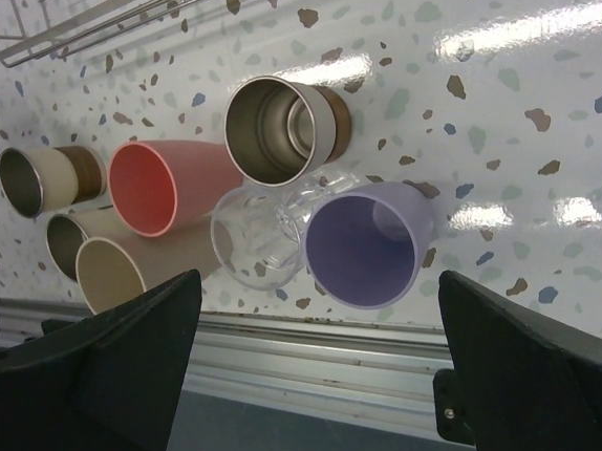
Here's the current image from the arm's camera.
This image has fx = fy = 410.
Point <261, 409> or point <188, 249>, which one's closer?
Point <188, 249>.
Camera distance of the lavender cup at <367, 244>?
12.7 inches.
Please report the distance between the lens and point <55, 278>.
24.9 inches.
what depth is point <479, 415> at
4.2 inches.
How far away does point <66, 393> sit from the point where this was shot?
2.9 inches.
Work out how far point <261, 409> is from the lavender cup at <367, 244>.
11.1 inches.
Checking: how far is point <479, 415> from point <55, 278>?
26.4 inches.
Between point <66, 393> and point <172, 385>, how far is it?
2.1 inches.
